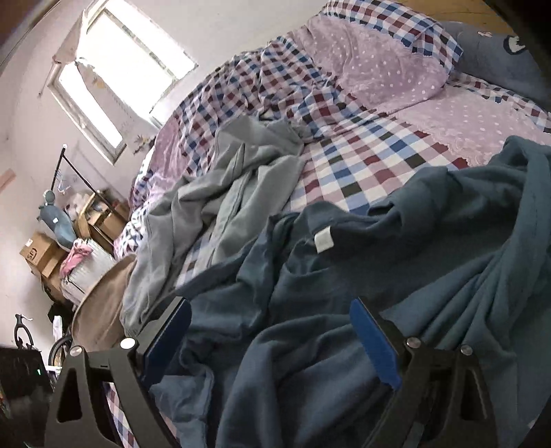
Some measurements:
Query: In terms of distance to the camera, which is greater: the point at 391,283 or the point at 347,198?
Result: point at 347,198
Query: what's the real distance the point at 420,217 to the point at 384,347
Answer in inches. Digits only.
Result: 3.9
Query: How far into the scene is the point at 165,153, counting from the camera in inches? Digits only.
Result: 28.0
